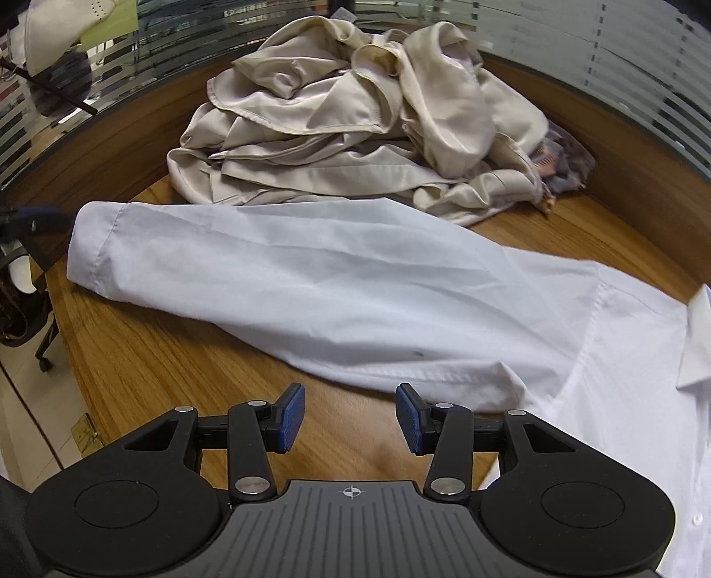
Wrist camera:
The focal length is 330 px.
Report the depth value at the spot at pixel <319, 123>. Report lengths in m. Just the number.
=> 0.319
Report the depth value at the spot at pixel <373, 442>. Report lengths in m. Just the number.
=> 0.210
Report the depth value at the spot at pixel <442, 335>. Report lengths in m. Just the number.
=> 0.238
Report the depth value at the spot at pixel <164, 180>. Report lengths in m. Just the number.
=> 0.401
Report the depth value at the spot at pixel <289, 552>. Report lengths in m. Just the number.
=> 0.038
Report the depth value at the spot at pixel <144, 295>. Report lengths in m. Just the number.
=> 0.253
